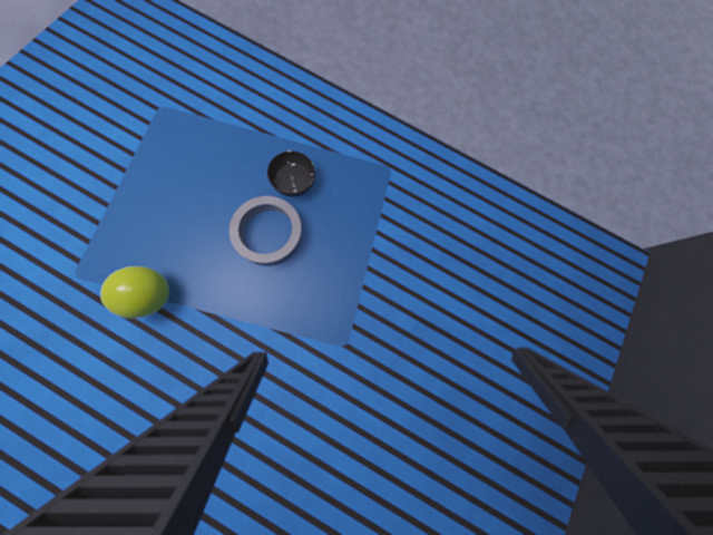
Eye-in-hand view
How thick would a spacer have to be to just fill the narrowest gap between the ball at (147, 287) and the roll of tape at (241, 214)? Roughly 9.5 centimeters.
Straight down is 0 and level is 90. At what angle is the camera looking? Roughly 13°.
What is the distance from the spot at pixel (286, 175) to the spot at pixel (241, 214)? Roughly 9.8 centimeters.
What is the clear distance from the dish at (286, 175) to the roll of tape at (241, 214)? Roughly 1.1 centimeters.
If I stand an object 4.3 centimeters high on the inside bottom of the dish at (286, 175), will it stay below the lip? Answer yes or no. No.
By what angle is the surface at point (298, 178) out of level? Roughly 0°.
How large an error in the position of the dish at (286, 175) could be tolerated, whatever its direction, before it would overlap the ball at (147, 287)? Roughly 19.1 centimeters.
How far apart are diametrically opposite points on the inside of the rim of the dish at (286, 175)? Roughly 6.9 centimeters.
